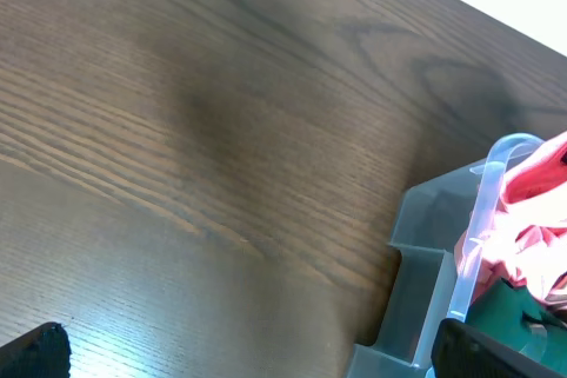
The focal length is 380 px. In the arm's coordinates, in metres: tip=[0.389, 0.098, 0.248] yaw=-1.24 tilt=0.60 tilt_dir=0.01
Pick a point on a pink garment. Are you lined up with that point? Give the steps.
Pink garment: pixel (558, 199)
Spot straight below the gripper: (180, 274)
Gap right in the picture ~ 0.230 m
Gap up in the picture ~ 0.056 m
Picture right, in the arm's axes = (cos(yaw), sin(yaw)) = (cos(-1.24), sin(-1.24)) = (0.325, -0.946)
Picture up, in the arm's axes = (-sin(yaw), cos(yaw)) = (0.946, 0.325)
Move = gap right * picture right + gap up * picture up = 0.230 * (0.325, -0.946) + 0.056 * (0.946, 0.325) = (0.128, -0.199) m
Goal = tip + move = (0.389, 0.098) + (0.128, -0.199) = (0.517, -0.101) m
Length of the move = sqrt(0.128**2 + (-0.199)**2) = 0.237 m
Lined up (within 0.02 m)? 0.237 >= 0.02, so no
